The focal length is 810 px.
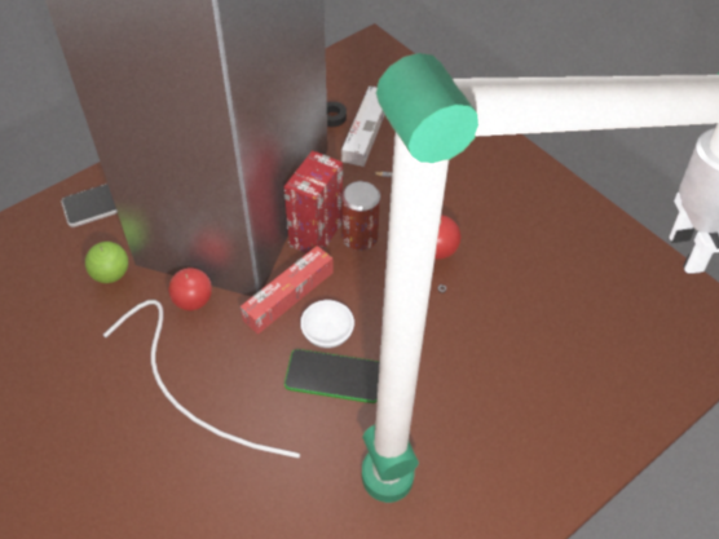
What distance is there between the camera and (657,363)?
1351mm

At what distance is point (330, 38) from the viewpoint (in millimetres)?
2854

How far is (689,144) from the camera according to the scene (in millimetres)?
2558

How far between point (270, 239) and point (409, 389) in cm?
51.5

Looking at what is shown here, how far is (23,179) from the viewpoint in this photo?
8.000 feet

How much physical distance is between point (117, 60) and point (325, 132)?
1.934ft

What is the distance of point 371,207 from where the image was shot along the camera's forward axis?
54.54 inches

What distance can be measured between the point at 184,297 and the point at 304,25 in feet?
1.609

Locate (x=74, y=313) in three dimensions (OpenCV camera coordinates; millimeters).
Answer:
(-496, 77, 1390)

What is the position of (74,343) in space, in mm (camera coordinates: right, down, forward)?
(-482, 125, 1355)

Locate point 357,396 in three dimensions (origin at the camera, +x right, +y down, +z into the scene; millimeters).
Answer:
(-4, 201, 1298)

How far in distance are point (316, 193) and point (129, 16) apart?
46.3 centimetres

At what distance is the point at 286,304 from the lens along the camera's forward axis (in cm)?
138.4

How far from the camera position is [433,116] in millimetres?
590

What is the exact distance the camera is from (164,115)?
110.1 cm

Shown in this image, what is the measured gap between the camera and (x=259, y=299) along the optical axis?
1.358 metres
